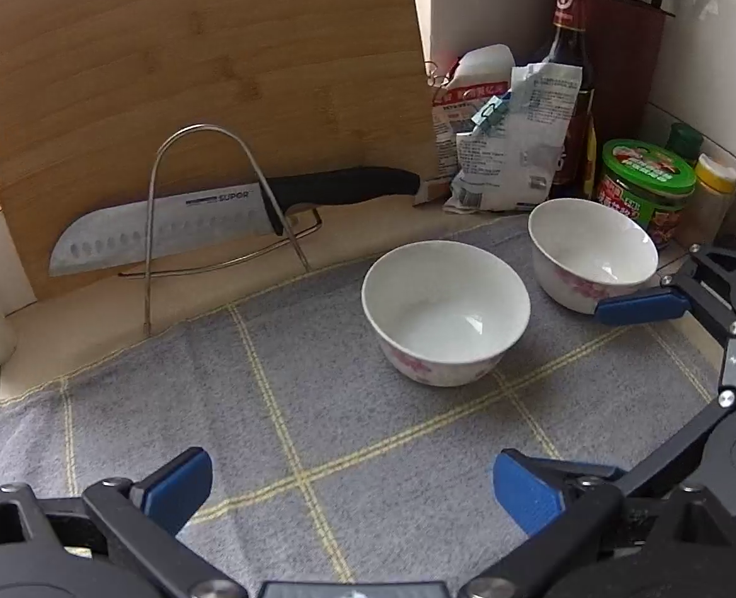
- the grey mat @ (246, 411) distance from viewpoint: 297 mm
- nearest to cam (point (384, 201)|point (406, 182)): point (406, 182)
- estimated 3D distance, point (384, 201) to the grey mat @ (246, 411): 261 mm
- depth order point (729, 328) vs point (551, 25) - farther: point (551, 25)
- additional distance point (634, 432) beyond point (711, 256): 78 mm
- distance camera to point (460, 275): 339 mm
